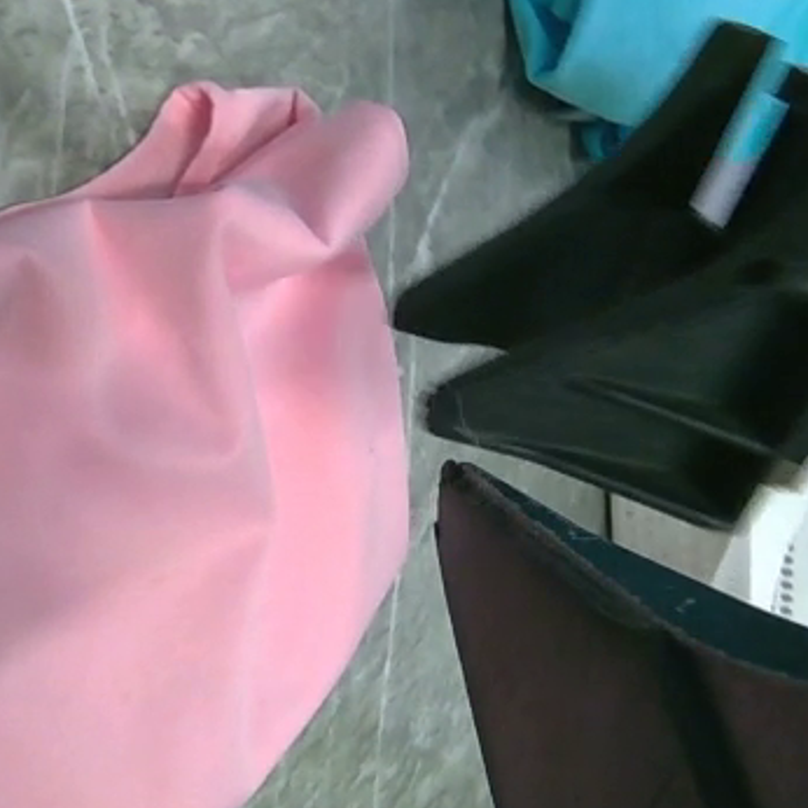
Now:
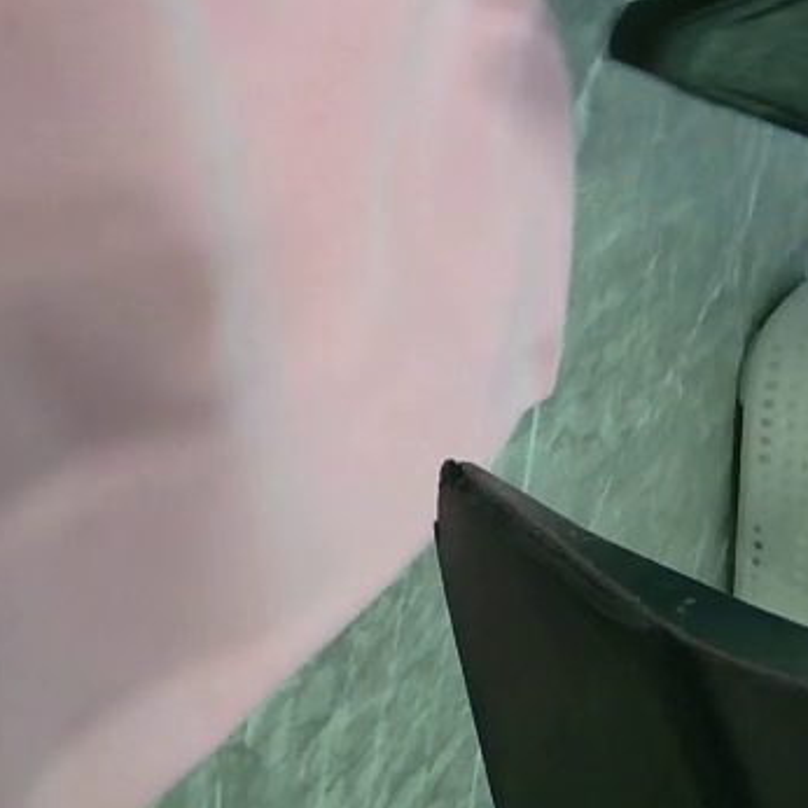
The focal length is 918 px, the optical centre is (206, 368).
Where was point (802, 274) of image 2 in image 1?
hidden
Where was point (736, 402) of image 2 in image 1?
hidden
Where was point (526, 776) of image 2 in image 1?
on the gripper
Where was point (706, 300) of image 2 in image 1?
hidden
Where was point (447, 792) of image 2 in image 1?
out of view
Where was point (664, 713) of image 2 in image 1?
on the gripper
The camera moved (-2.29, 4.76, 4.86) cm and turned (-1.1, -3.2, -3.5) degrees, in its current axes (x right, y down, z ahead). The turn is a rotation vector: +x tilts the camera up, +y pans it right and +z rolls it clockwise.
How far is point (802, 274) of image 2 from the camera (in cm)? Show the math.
In image 1: hidden, so can't triangulate
Estimated depth ~ 59.5 cm
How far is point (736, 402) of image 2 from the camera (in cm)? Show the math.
In image 1: hidden, so can't triangulate
Estimated depth ~ 53.6 cm
